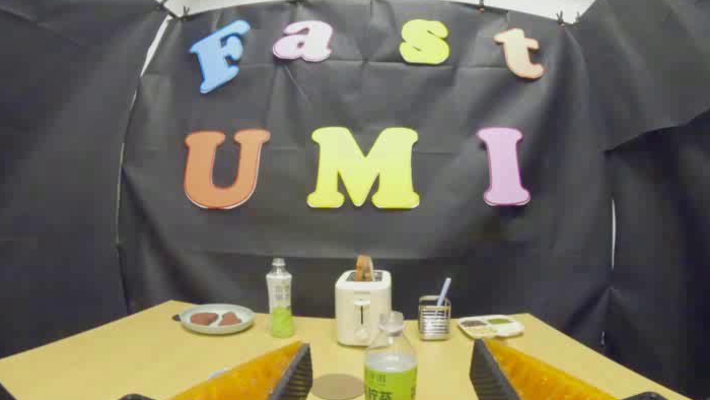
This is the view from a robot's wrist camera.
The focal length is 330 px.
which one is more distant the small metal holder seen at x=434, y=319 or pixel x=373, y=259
pixel x=373, y=259
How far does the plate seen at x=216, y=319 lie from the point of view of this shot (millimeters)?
745 mm
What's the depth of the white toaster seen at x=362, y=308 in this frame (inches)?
26.2 in
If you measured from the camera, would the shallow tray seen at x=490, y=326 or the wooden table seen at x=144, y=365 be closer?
the wooden table
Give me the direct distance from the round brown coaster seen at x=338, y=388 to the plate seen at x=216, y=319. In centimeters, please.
45.0 cm
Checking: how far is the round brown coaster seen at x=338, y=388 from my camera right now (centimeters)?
44.4 cm
